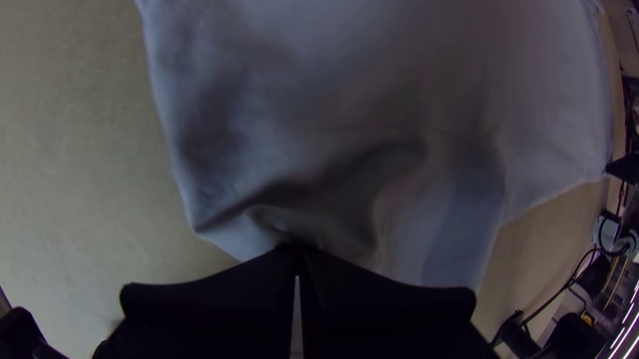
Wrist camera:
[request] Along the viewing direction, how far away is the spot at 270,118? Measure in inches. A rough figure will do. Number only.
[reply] 4
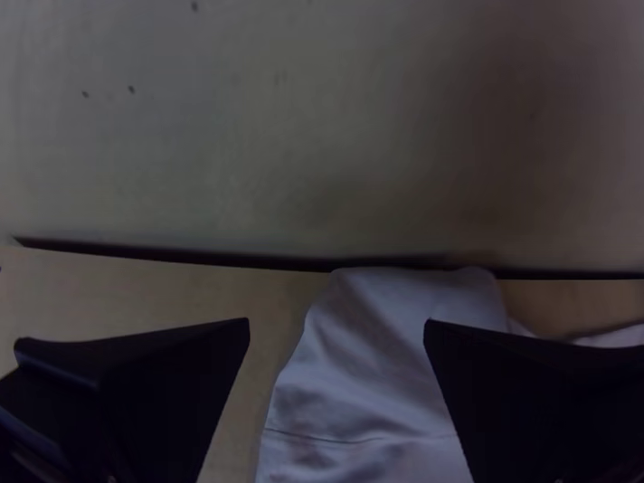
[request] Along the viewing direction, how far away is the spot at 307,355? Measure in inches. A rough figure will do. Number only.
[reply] 8
